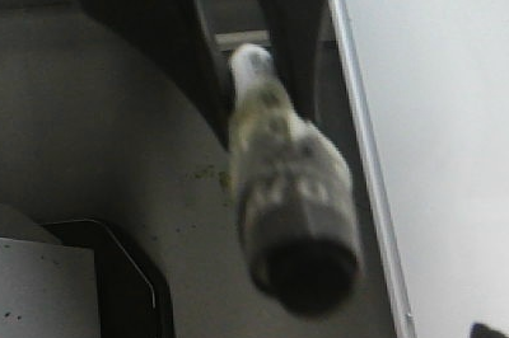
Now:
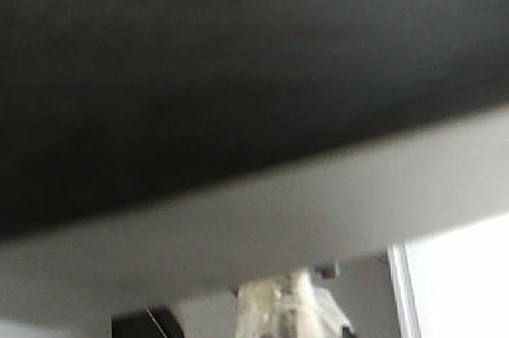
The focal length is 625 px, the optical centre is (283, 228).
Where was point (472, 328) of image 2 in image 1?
[448, 240]
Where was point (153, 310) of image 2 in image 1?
[136, 260]
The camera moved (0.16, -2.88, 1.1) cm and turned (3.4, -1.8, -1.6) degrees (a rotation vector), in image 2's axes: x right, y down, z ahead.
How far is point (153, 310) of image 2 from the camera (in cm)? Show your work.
Same point in image 1: (136, 260)
Lens distortion: small
Corrected for the turn = (136, 260) rotated by (-3.4, 1.8, 1.6) degrees = (155, 293)
Shift in y = 293 - 310 = -17 px
Pixels from centre = 293 - 228 = 65 px
Depth = (focal length × move down - pixels from centre × move ahead) / shift = (625 × (-2.88) - 65 × 1.1) / (-17) = (-1800 - 71.5) / (-17) = -1871.5 / (-17) = 110.1 cm
